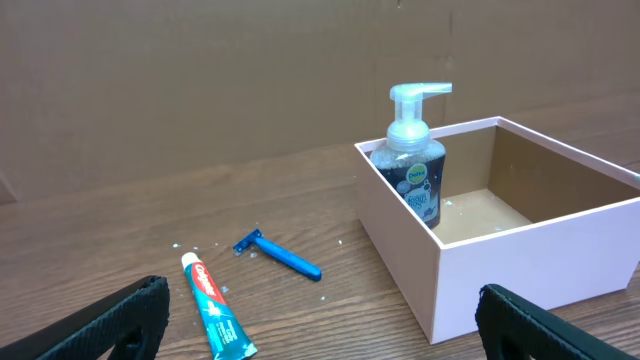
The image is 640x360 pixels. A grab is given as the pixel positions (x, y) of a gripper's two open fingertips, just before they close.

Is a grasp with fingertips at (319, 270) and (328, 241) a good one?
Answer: No

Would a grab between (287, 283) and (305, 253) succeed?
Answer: Yes

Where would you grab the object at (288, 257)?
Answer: [[266, 277], [300, 245]]

